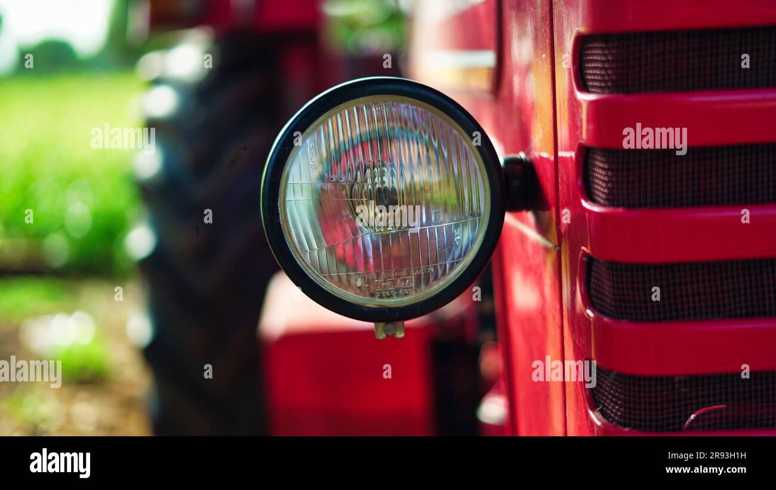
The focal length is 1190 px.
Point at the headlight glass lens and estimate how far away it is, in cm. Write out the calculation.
Position in the image: (385, 201)
Edge pixels: (333, 292), (434, 108)
Apparent size = sqrt((434 - 333)^2 + (292 - 108)^2) = 210 px
Real size ≈ 14.5 cm
Distance = focal length * real size / apparent size = 1190 * 14.5 / 210 = 82.2 cm
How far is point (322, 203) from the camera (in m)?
0.822
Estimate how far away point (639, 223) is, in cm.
78.6
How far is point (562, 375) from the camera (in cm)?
85.8
